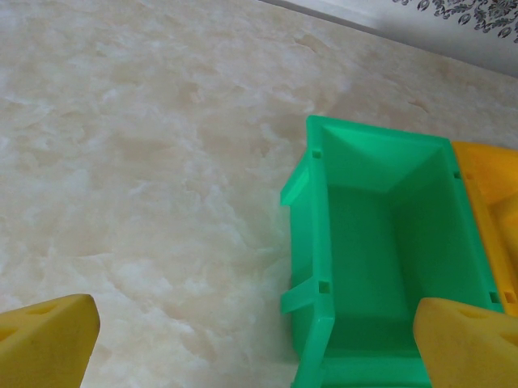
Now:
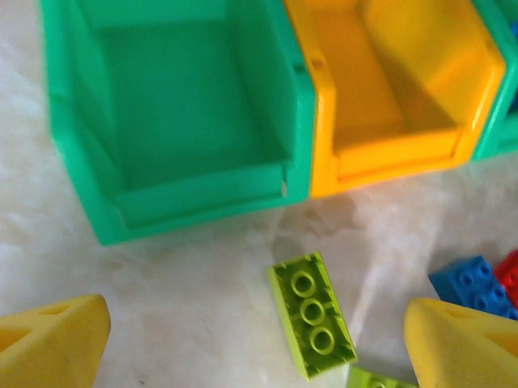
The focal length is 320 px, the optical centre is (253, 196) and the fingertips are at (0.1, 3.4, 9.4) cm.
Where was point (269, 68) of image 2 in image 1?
[450, 272]
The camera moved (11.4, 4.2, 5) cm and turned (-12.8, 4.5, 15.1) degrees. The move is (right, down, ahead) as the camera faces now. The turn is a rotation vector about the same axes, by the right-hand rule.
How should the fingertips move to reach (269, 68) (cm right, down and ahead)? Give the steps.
Match in image 1: (450, 272)
Lens distortion: small
Without the rotation = (450, 272) rotated by (12.8, -4.5, -15.1) degrees = (418, 151)
Disparity in x = 418 - 269 = 149 px
Pixels from centre = 418 - 253 = 165 px
Depth = (focal length * move right - pixels from centre * move ahead) / disparity = (320 * 11.4 - 165 * 5) / 149 = (3648 - 825) / 149 = 2823 / 149 = 18.9 cm
Right of the camera = (x - centre x) * depth / focal length = (269 - 253) * 18.9 / 320 = 0.9 cm
Down from the camera = (y - centre y) * depth / focal length = (68 - 196) * 18.9 / 320 = -7.6 cm
Offset = (right, down, depth) - fingertips = (0.9, -7.6, 18.9) - (0.1, 3.4, 9.4) = (0.8, -11.0, 9.5) cm
Would closing now pinch that exact spot? no
